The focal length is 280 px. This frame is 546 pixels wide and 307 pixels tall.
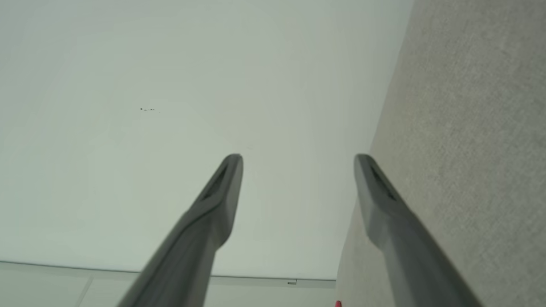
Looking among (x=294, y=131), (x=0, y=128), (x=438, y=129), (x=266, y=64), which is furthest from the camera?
(x=0, y=128)

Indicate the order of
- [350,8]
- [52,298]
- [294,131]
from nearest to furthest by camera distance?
[350,8] < [294,131] < [52,298]

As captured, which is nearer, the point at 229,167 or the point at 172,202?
the point at 229,167

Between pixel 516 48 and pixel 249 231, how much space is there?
0.910m

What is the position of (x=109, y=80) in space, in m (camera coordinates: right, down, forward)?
(-0.382, -0.173, 0.671)

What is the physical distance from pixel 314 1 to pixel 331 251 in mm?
820

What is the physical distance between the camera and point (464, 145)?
8.10 inches

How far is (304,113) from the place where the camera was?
2.196ft

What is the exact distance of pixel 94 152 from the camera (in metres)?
0.813

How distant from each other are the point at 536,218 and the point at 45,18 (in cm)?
84.0

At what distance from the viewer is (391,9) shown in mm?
508

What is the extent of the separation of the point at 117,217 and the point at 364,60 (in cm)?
92.7

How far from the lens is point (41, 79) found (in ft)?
2.246

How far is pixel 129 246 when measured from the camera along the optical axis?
3.564 ft

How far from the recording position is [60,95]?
27.83 inches

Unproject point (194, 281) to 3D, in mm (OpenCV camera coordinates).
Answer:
(-19, 31, 69)

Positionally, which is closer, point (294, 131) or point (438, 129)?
point (438, 129)

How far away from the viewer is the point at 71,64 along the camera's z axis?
65.4 cm

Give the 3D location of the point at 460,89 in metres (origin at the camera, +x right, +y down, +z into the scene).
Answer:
(0.154, -0.053, 0.215)

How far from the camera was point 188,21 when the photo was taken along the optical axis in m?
0.573

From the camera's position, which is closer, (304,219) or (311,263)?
(304,219)

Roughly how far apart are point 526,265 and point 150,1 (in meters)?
0.676

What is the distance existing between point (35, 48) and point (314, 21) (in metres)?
0.625
